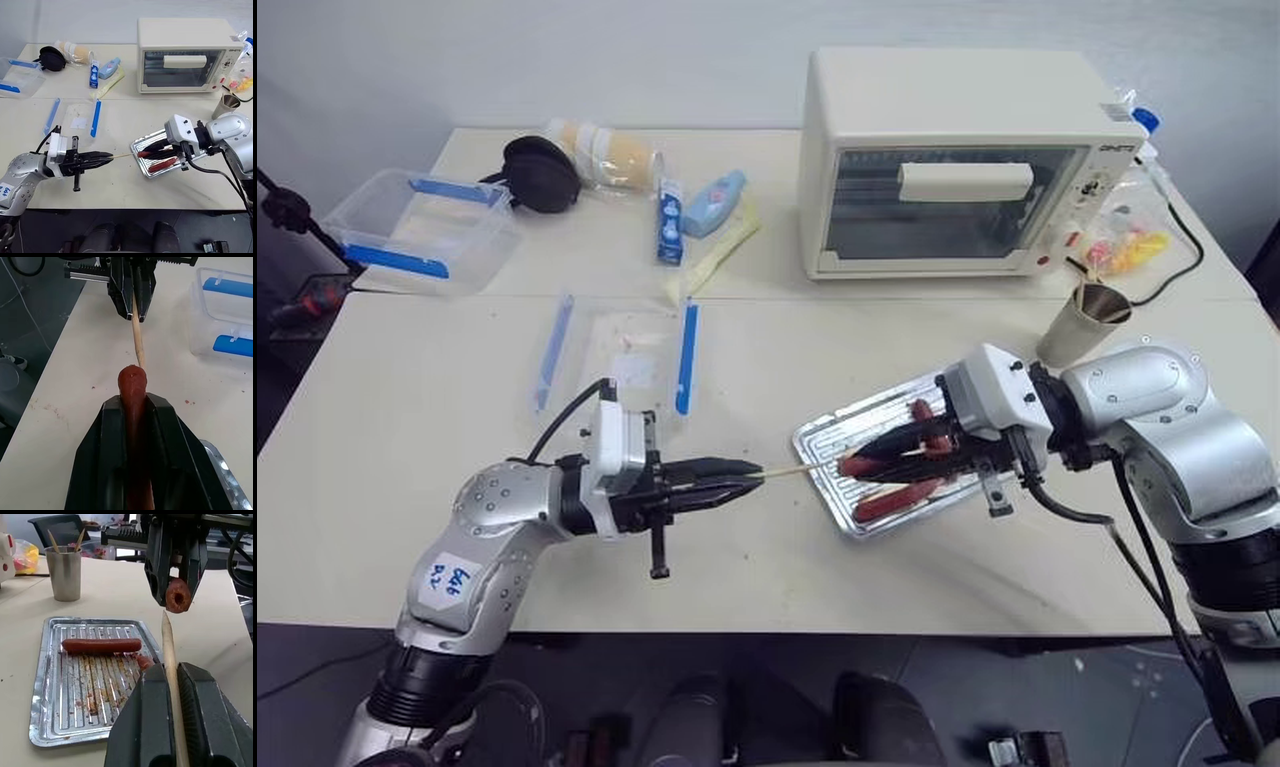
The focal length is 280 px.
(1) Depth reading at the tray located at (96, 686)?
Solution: About 11.0 inches
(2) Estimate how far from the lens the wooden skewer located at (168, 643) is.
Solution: About 4.5 inches
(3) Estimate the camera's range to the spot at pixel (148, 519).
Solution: About 8.6 inches
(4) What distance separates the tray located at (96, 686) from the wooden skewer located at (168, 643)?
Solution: About 7.0 inches
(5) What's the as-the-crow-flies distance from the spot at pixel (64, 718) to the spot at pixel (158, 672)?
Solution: About 7.0 inches
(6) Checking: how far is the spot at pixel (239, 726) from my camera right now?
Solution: About 2.5 inches
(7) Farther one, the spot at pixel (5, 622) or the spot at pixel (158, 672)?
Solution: The spot at pixel (5, 622)
